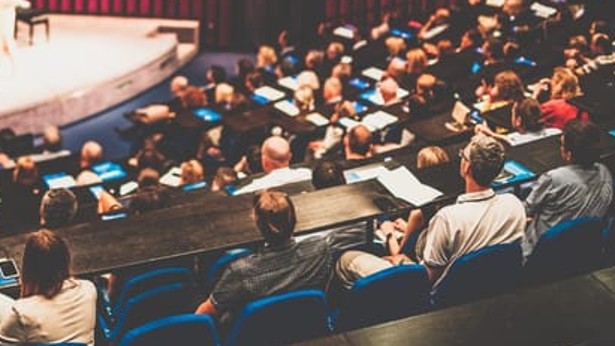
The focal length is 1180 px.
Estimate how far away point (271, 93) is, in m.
9.797
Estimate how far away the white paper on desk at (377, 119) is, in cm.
810.9
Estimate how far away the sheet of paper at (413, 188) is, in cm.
526.2
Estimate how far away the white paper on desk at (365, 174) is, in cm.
584.8
